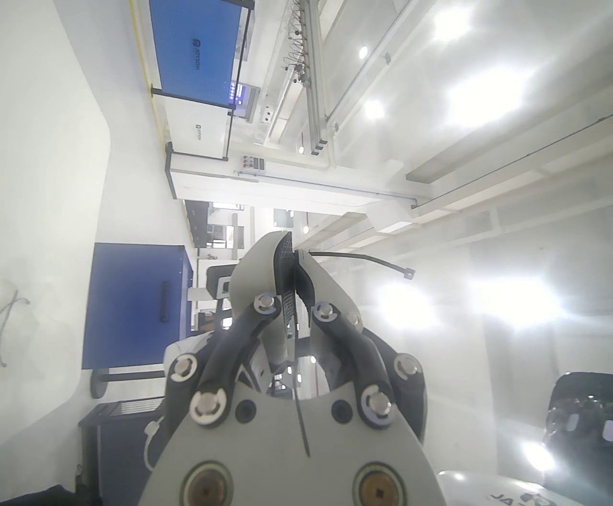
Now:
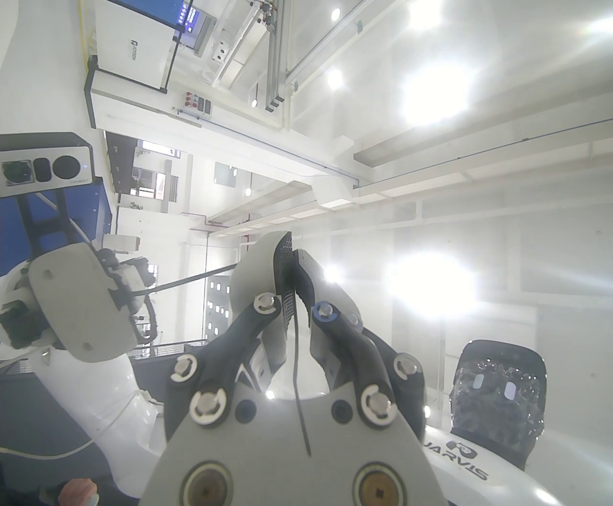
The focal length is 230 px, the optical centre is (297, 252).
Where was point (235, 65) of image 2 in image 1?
[281, 122]
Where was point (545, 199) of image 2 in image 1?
out of view
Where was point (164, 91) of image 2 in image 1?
[226, 159]
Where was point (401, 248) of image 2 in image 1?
[482, 265]
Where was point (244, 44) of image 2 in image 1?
[286, 102]
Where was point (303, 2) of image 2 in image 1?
[331, 52]
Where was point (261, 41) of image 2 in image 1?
[300, 96]
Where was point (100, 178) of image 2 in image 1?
[182, 245]
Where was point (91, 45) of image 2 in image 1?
[166, 134]
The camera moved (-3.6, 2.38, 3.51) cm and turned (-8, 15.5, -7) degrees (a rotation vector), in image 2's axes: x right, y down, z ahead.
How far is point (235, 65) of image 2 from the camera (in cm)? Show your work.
Same point in image 1: (281, 122)
Lens distortion: too large to triangulate
Depth by eye ~ 462.4 cm
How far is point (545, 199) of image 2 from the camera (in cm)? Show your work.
Same point in image 1: out of view, so can't triangulate
Depth by eye ~ 276.4 cm
